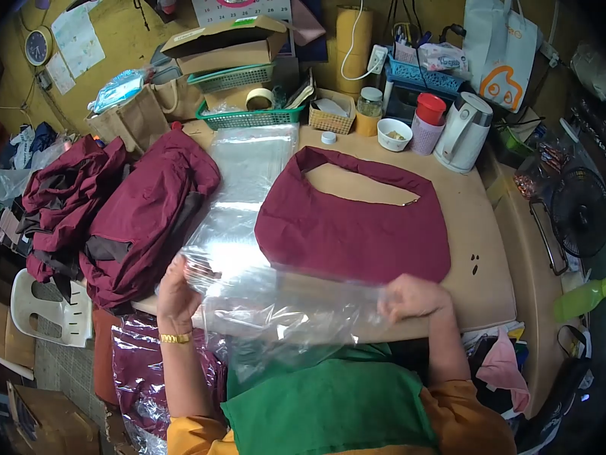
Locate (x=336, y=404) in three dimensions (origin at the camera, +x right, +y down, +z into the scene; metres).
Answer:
(0.034, 0.171, 0.176)

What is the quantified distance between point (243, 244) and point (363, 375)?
1.122 feet

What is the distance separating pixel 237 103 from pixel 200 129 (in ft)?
0.640

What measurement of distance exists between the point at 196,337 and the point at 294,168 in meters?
0.514

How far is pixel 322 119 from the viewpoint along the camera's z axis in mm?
601

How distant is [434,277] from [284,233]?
30.9 centimetres

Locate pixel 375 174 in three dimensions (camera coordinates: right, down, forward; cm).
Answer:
(16.8, -12.2, 51.2)

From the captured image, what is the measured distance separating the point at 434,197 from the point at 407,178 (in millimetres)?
76

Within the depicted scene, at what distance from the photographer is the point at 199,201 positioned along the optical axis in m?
0.477

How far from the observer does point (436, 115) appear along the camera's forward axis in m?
0.479

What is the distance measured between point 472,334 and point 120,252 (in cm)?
81.4

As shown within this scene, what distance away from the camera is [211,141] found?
65.2 centimetres

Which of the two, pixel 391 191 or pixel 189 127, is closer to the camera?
pixel 391 191

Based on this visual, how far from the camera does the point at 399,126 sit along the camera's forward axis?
59.5 cm

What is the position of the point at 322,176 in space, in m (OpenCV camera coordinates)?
(0.049, -0.126, 0.564)

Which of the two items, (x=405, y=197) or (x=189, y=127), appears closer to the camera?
(x=405, y=197)

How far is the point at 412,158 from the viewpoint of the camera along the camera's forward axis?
1.926 feet

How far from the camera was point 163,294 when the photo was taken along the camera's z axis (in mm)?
280

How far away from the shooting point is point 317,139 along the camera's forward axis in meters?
0.640

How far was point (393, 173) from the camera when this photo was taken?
0.496 meters
